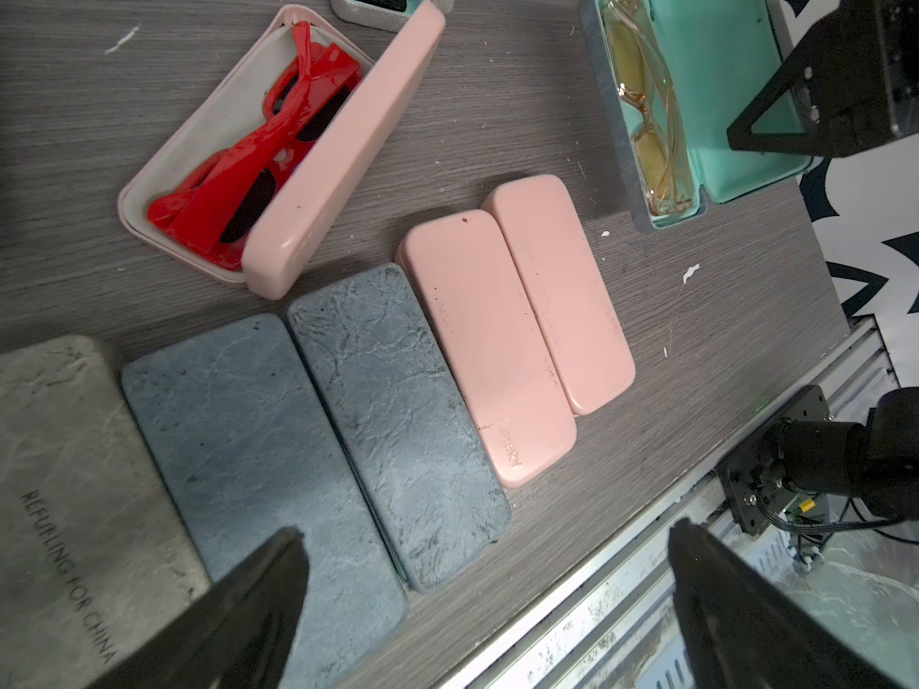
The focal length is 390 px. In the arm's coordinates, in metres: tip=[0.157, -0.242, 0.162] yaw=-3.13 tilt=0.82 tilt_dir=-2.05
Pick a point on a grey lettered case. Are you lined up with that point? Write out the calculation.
Grey lettered case: at (29, 477)
Spot straight below the gripper: (380, 488)
Gap right in the image ~ -0.129 m
Gap up in the image ~ 0.010 m
Image right, in the arm's axes = (cos(yaw), sin(yaw)) = (cos(-3.13), sin(-3.13)) = (-1.000, -0.012)
Image up, in the arm's axes = (-sin(yaw), cos(yaw)) = (0.012, -1.000)
Move = gap right * image right + gap up * image up = -0.129 * (-1.000, -0.012) + 0.010 * (0.012, -1.000) = (0.129, -0.008) m
Target = tip + move = (0.157, -0.242) + (0.129, -0.008) = (0.286, -0.250) m
Distance to move = sqrt(0.129**2 + (-0.008)**2) = 0.129 m
Lined up (within 0.02 m)? 0.129 >= 0.02, so no
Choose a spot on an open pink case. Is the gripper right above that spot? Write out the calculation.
Open pink case: at (339, 150)
Spot straight below the gripper: (380, 488)
Gap right in the image ~ -0.037 m
Gap up in the image ~ 0.135 m
Image right, in the arm's axes = (cos(yaw), sin(yaw)) = (cos(-3.13), sin(-3.13)) = (-1.000, -0.012)
Image up, in the arm's axes = (-sin(yaw), cos(yaw)) = (0.012, -1.000)
Move = gap right * image right + gap up * image up = -0.037 * (-1.000, -0.012) + 0.135 * (0.012, -1.000) = (0.039, -0.135) m
Target = tip + move = (0.157, -0.242) + (0.039, -0.135) = (0.196, -0.377) m
Distance to move = sqrt(0.039**2 + (-0.135)**2) = 0.141 m
Lined up (within 0.02 m)? 0.141 >= 0.02, so no
